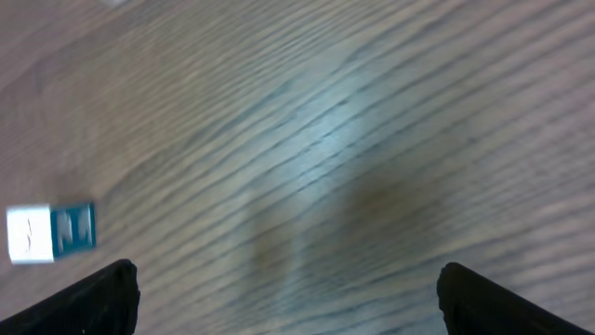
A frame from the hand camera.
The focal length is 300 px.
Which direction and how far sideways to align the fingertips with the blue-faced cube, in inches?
left 6

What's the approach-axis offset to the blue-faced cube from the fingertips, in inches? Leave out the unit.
3

